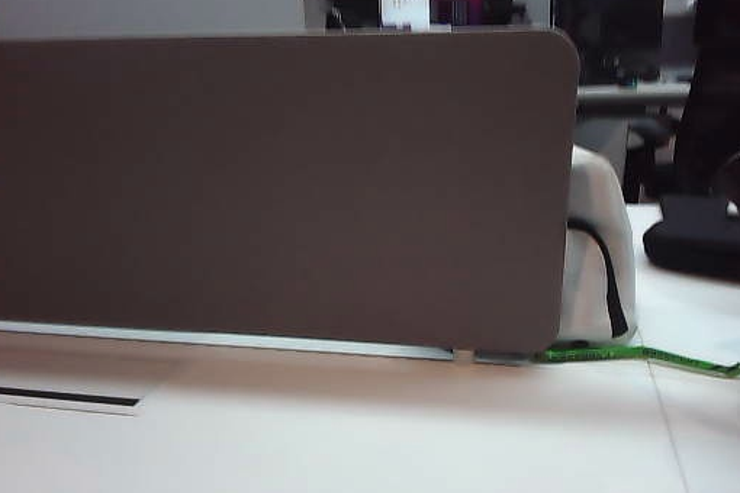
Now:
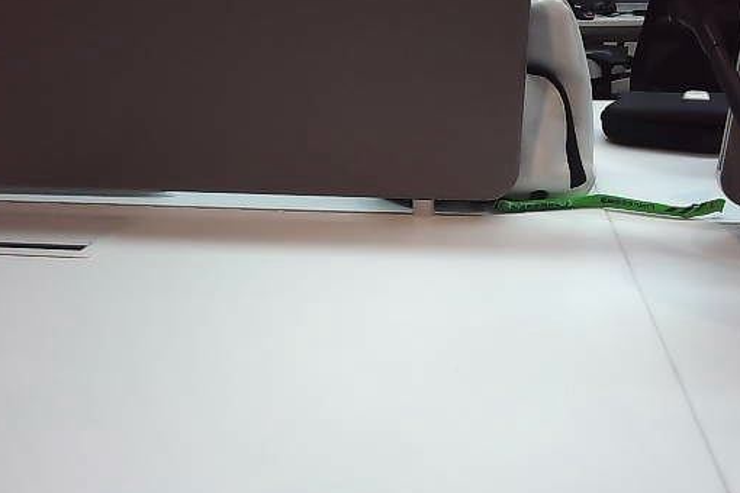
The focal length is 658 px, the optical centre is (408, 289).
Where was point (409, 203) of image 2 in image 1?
[450, 351]
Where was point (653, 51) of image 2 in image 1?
[699, 120]
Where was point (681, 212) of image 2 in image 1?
[726, 370]
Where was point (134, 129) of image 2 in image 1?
[188, 279]
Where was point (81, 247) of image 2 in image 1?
[134, 401]
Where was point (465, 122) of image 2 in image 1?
[505, 282]
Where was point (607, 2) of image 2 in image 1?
[650, 69]
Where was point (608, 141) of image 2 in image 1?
[652, 263]
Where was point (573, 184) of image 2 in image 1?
[615, 334]
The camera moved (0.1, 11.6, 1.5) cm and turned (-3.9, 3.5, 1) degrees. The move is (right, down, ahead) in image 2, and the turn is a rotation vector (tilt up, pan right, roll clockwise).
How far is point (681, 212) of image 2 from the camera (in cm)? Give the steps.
Match in image 1: (726, 370)
Lens distortion: small
Corrected for the turn = (726, 370) rotated by (3.9, -3.5, -1) degrees = (677, 318)
Disparity in y = 318 - 212 = 106 px
Pixels from centre = 318 - 289 = 29 px
Depth = (focal length * move down - pixels from centre * move ahead) / disparity = (658 * 11.6 - 29 * 1.5) / 106 = (7632.8 - 43.5) / 106 = 7589.3 / 106 = 71.6 cm
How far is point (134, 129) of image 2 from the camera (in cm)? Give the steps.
Match in image 1: (188, 279)
Lens distortion: small
Corrected for the turn = (188, 279) rotated by (3.9, -3.5, -1) degrees = (141, 238)
Disparity in y = 238 - 129 = 109 px
Pixels from centre = 238 - 289 = -51 px
Depth = (focal length * move down - pixels from centre * move ahead) / disparity = (658 * 11.6 - (-51) * 1.5) / 109 = (7632.8 - (-76.5)) / 109 = 7709.3 / 109 = 70.7 cm
